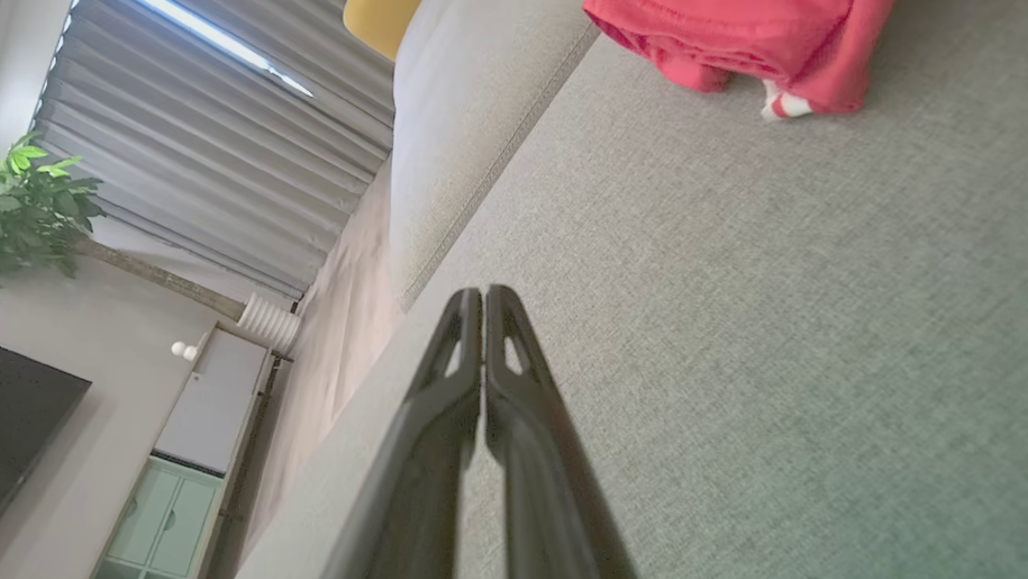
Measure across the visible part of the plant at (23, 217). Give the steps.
True size ≈ 67.6 cm
Endpoints: (13, 144), (30, 266)
Size in the image = sqrt((30 - 13)^2 + (266 - 144)^2) = 123 px
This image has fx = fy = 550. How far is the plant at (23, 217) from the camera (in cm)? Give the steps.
Distance from the camera = focal length * true size / size in the image = 550 * 67.6 / 123 = 302.3 cm
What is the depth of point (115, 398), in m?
2.724
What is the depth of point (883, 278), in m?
0.143
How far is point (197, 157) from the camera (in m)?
3.692
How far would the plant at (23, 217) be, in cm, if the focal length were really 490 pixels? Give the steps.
Distance from the camera = focal length * true size / size in the image = 490 * 67.6 / 123 = 269.3 cm
